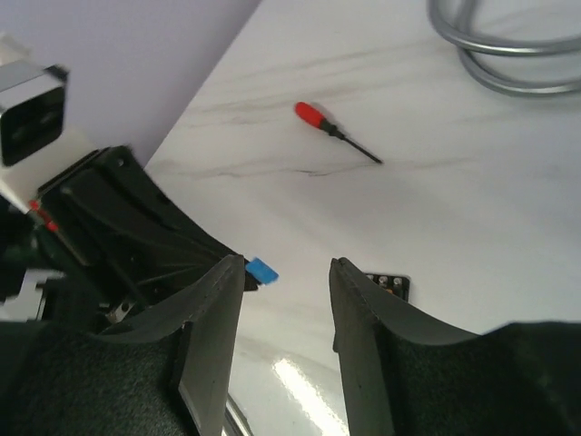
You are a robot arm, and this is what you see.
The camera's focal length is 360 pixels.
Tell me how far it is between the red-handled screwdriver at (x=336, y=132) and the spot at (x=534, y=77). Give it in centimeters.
~21.8 centimetres

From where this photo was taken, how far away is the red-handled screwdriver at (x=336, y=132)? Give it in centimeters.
~46.4 centimetres

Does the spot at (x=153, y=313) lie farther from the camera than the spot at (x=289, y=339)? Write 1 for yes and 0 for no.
0

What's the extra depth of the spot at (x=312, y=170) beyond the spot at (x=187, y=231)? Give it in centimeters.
~24.9 centimetres

